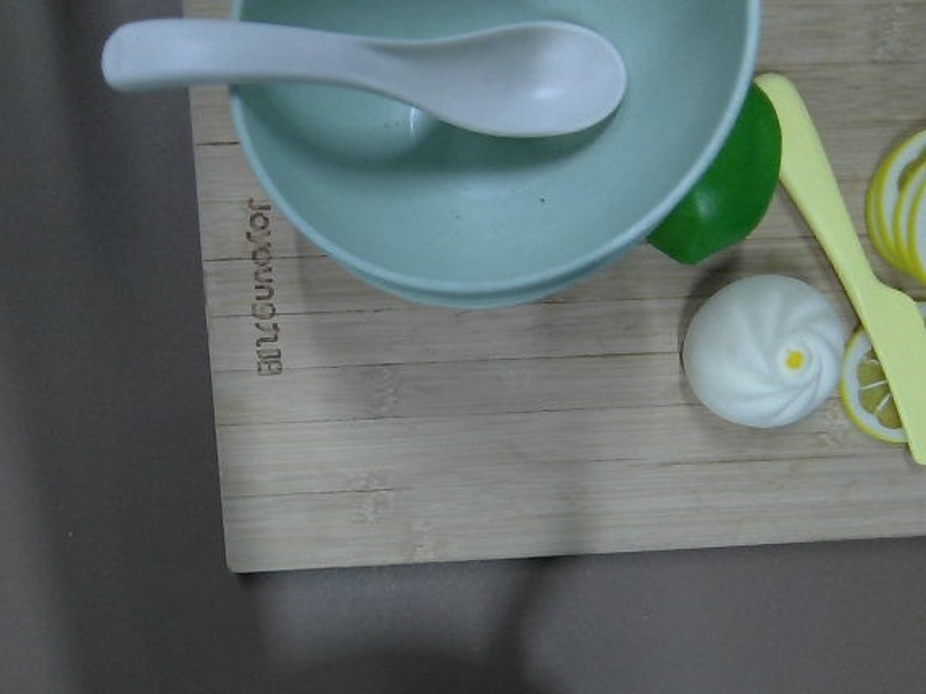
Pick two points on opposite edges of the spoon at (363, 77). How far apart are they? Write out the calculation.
Physical size ≈ 15.0 cm
Opposite edges: (105, 77), (625, 79)
Size in the image = sqrt((625 - 105)^2 + (79 - 77)^2) = 520 px
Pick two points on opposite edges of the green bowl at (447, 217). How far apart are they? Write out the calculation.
Physical size ≈ 11.8 cm
Opposite edges: (247, 154), (715, 154)
Size in the image = 715 - 247 = 468 px
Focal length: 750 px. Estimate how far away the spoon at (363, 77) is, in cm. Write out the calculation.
Depth = focal length * physical size / size in the image = 750 * 15.0 / 520 = 21.6 cm
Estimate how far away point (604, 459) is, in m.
0.315
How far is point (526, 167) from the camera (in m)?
0.240
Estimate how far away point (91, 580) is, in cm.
32.5
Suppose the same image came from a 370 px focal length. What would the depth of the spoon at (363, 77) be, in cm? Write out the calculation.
Depth = focal length * physical size / size in the image = 370 * 15.0 / 520 = 10.7 cm
